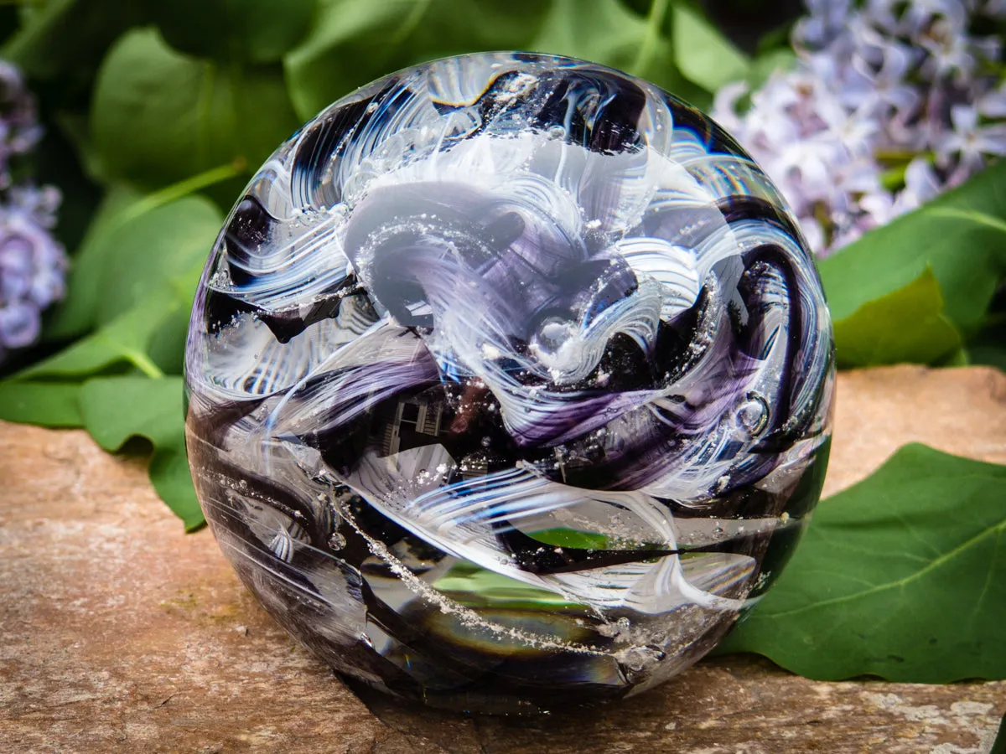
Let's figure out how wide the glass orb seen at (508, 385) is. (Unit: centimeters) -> 7.3
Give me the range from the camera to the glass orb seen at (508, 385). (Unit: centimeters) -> 16.9
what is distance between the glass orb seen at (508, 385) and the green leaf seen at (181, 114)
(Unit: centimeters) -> 16.8
